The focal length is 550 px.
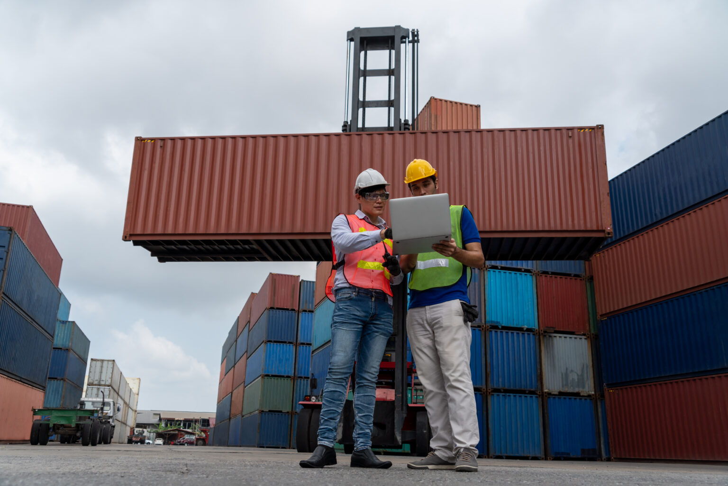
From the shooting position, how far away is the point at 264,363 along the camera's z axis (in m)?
24.8

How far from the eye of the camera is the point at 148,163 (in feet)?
33.7

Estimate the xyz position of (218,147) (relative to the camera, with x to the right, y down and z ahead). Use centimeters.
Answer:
(-272, -179, 1037)

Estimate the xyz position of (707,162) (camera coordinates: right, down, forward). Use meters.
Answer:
(8.46, -1.99, 13.62)

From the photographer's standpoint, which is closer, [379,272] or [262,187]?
[379,272]

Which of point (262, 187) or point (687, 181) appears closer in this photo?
point (262, 187)

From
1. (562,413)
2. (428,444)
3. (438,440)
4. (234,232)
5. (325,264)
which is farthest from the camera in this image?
(325,264)

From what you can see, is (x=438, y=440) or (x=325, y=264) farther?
(x=325, y=264)

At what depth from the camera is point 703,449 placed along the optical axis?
41.8ft

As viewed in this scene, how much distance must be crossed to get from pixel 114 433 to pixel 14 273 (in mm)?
34843

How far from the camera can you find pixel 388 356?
306 inches

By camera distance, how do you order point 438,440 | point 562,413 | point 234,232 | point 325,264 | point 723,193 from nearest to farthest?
1. point 438,440
2. point 234,232
3. point 723,193
4. point 562,413
5. point 325,264

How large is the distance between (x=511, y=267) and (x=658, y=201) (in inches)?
171

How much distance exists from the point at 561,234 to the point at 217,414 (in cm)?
4725

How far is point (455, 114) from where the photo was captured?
2022cm

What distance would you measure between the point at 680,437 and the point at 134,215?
13.3 meters

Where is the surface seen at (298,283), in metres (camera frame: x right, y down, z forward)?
(-3.16, 1.94, 26.62)

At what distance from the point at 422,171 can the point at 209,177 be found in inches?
268

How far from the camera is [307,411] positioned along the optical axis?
9.44m

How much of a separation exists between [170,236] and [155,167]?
151 cm

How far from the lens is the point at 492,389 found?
15.3 meters

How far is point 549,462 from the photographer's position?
952 cm

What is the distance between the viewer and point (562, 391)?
15914mm
